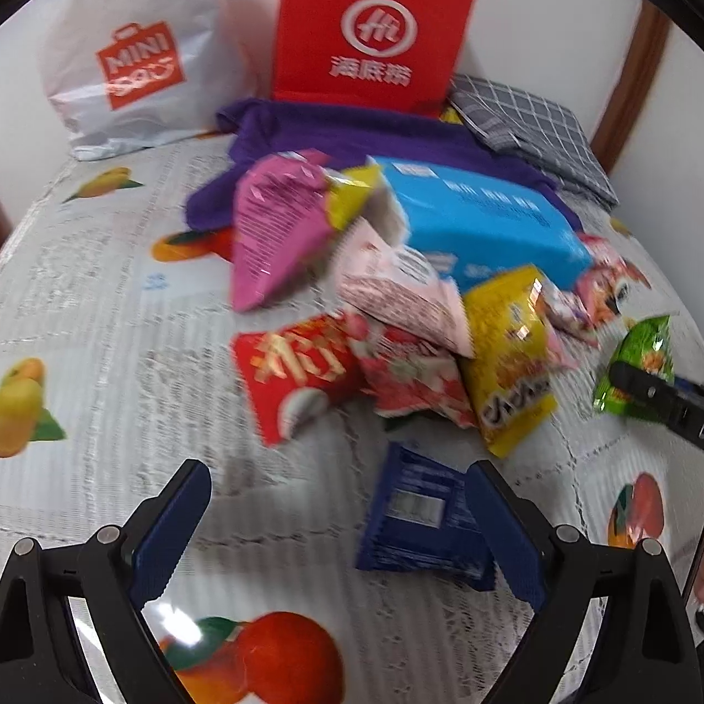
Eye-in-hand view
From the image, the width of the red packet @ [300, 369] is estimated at 1.9in.
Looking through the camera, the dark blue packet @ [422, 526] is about 4.7in away.
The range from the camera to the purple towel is 13.2in.
